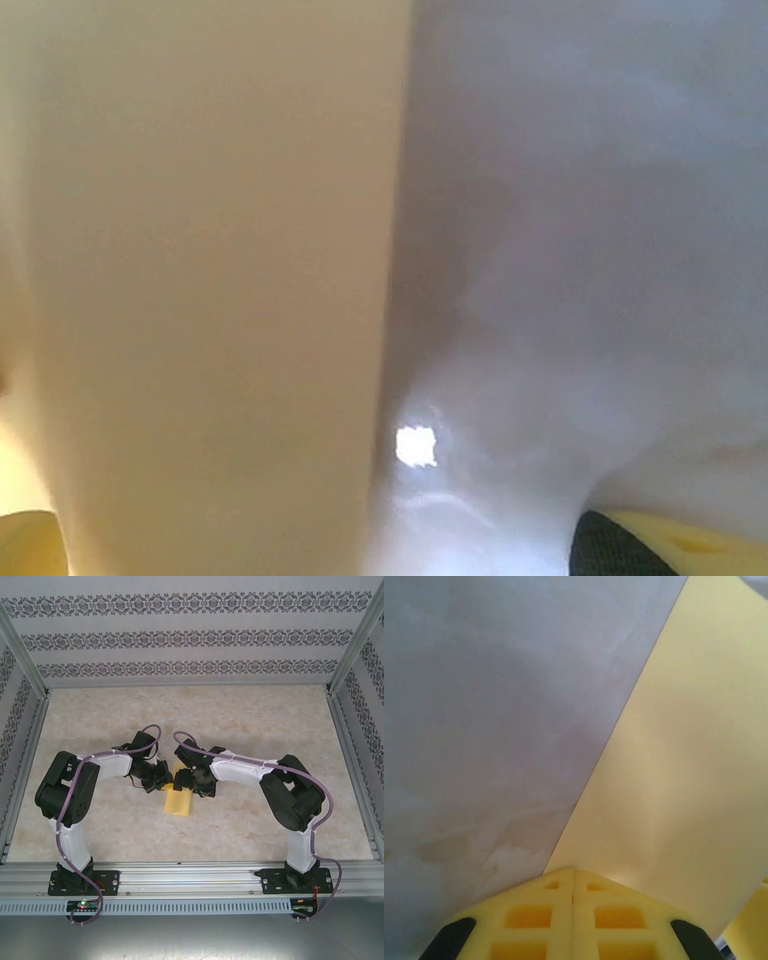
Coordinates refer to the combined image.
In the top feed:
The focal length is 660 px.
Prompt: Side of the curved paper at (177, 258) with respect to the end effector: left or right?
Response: left

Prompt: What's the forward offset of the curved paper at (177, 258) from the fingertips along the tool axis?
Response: 2.0 cm

